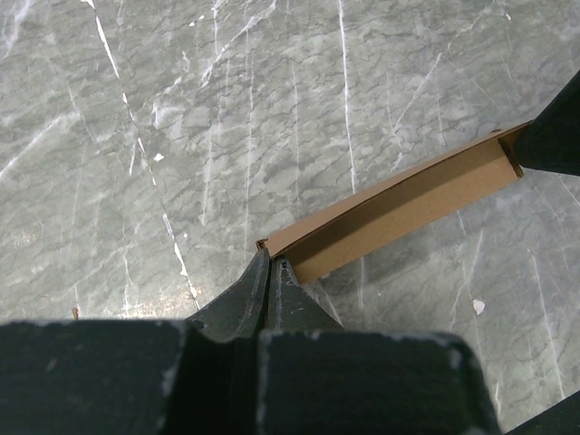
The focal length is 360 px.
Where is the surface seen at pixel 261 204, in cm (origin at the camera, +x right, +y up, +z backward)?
(-1.9, 1.1, -24.8)

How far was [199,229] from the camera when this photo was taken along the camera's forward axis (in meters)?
0.239

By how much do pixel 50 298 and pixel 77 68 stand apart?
172 mm

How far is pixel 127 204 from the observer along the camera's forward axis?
24.0cm

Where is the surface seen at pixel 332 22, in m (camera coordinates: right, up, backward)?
(0.037, 0.168, -0.300)

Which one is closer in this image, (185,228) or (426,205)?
(426,205)

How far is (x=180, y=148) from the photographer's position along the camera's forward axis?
0.255m

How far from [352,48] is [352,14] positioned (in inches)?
1.42

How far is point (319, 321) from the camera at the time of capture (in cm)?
8.0

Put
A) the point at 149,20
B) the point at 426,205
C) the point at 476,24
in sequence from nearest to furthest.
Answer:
the point at 426,205 → the point at 149,20 → the point at 476,24

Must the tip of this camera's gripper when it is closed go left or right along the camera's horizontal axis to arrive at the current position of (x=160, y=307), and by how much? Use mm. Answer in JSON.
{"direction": "left", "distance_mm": 75}

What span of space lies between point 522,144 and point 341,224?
0.087 m

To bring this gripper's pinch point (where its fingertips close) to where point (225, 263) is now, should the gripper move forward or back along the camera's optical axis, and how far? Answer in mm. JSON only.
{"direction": "forward", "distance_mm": 85}

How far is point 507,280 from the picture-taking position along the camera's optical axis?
0.245 m

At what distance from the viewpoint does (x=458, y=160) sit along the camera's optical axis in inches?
6.64

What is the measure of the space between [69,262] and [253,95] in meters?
0.174

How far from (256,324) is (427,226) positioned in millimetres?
206

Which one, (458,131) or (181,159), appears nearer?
(181,159)

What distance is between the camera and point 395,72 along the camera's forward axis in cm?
29.0

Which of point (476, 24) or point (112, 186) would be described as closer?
point (112, 186)

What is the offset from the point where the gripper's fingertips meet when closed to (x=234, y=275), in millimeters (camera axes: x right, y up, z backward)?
(-30, -18, -83)

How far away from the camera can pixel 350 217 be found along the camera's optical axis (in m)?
0.157

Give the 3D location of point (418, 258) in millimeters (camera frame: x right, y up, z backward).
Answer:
(89, -27, -245)

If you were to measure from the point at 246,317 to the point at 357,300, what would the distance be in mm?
165

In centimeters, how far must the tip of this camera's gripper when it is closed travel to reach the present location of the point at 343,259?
3.1

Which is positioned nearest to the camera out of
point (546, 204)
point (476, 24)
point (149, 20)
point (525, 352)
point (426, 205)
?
point (426, 205)

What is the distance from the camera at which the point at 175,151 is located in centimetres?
25.4
